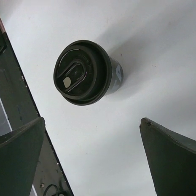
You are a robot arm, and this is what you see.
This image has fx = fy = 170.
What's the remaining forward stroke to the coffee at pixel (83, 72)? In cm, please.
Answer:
8.3 centimeters
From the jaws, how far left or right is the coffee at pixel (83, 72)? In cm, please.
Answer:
left 1.2 centimeters
